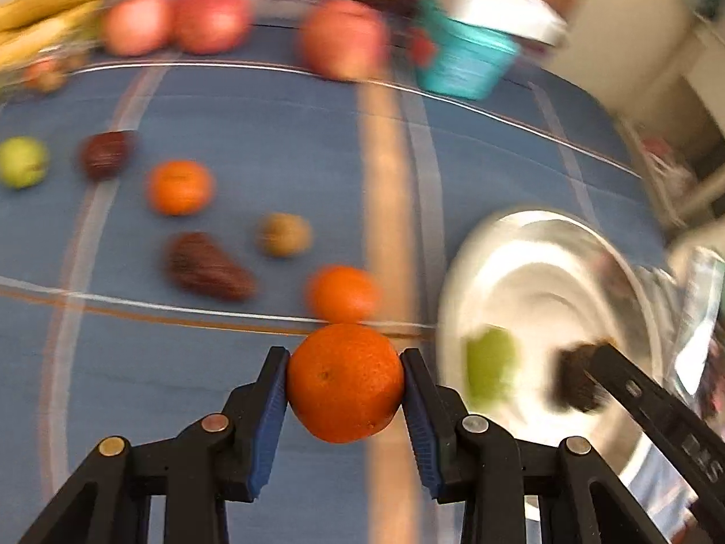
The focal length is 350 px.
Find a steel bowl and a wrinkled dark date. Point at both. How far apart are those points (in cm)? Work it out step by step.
Steel bowl: at (537, 274), depth ≈ 25.3 cm
Wrinkled dark date: at (198, 266), depth ≈ 17.9 cm
Gap in the image plane ≈ 23.5 cm
Depth gap = 25.3 − 17.9 = 7.4 cm
Distance = √(gap in the image plane² + depth gap²) = √(23.5² + 7.4²) = 24.6 cm
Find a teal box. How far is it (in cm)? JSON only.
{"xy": [470, 59], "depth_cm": 27.3}
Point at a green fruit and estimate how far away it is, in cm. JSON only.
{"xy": [492, 360], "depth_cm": 18.7}
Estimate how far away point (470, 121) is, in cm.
30.7
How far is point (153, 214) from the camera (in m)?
0.210
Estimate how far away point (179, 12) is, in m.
0.240
